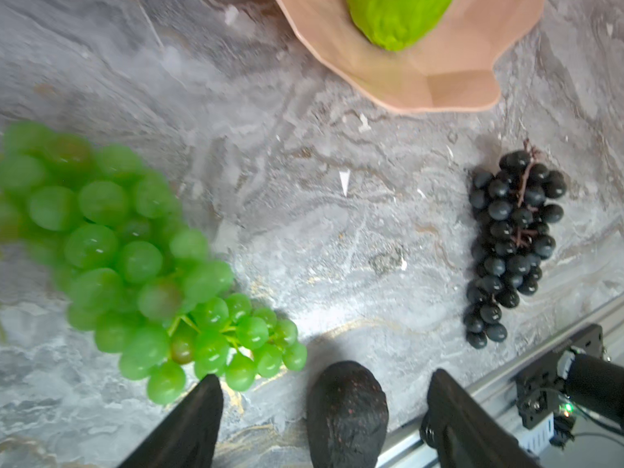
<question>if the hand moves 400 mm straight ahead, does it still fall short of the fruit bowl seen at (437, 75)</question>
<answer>nope</answer>
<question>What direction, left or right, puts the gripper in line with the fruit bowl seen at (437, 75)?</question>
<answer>right</answer>
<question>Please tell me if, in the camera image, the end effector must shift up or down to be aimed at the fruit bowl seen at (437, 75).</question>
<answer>up</answer>
